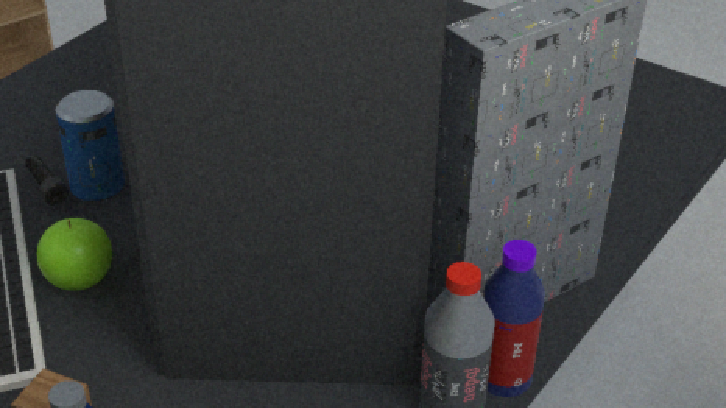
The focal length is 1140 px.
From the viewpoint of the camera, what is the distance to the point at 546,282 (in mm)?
1207

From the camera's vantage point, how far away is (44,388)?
41.34 inches

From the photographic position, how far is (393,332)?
42.76 inches

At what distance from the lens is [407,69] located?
903 mm

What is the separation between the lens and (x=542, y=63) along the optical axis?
1008 mm

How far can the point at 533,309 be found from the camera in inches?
41.46

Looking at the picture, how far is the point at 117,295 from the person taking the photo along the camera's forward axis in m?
1.225

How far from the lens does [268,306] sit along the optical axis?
1.066 m

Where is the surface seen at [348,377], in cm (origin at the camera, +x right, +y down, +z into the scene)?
(-1.5, 17.2, 112.6)

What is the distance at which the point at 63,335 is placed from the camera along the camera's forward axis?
117.5 centimetres
